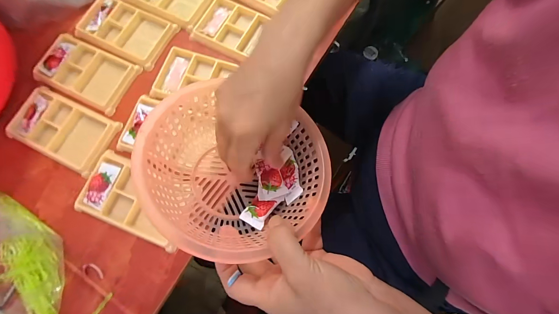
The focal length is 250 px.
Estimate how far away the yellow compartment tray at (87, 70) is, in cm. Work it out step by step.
Edge pixels: (46, 52), (125, 93)
True size ≈ 12.5 cm
Size in the image = √((125 - 46)² + (93 - 52)²) = 89 px
Depth = focal length × true size / size in the image = 250 × 12.5 / 89 = 35.1 cm
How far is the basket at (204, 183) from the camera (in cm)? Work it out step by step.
Edge pixels: (131, 171), (330, 171)
True size ≈ 19.4 cm
Size in the image = 330 - 131 = 199 px
Depth = focal length × true size / size in the image = 250 × 19.4 / 199 = 24.4 cm
